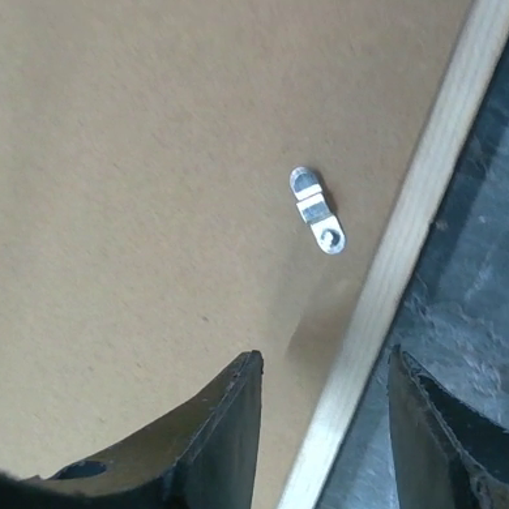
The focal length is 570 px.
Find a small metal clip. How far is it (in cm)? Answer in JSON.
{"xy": [315, 212], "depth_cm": 16.2}
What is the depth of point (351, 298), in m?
0.169
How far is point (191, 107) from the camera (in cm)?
16.6
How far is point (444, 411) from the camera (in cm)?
9.8
